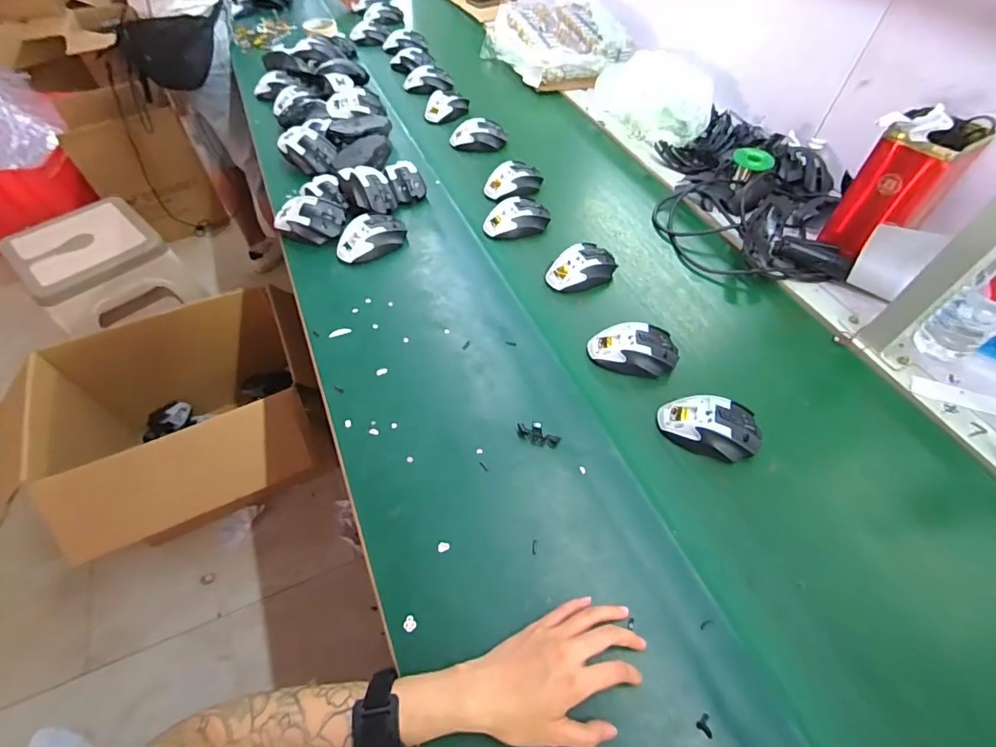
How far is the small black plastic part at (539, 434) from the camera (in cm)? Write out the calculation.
Opposite edges: (516, 424), (558, 444)
Physical span ~ 5.6 cm
Apparent span = sqrt((558 - 516)**2 + (444 - 424)**2) = 47 px
Focal length ~ 460 px
Distance from the camera = focal length * physical span / apparent span = 460 * 5.6 / 47 = 54.8 cm
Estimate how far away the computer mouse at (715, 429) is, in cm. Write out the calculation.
Opposite edges: (656, 412), (761, 442)
Physical span ~ 13.2 cm
Apparent span = sqrt((761 - 656)**2 + (442 - 412)**2) = 109 px
Distance from the camera = focal length * physical span / apparent span = 460 * 13.2 / 109 = 55.7 cm
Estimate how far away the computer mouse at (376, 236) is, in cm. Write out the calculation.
Opposite edges: (336, 250), (406, 228)
Physical span ~ 11.9 cm
Apparent span = sqrt((406 - 336)**2 + (250 - 228)**2) = 73 px
Distance from the camera = focal length * physical span / apparent span = 460 * 11.9 / 73 = 75.0 cm
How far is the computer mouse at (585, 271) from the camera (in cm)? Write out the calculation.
Opposite edges: (544, 279), (614, 257)
Physical span ~ 11.5 cm
Apparent span = sqrt((614 - 544)**2 + (279 - 257)**2) = 73 px
Distance from the camera = focal length * physical span / apparent span = 460 * 11.5 / 73 = 72.5 cm
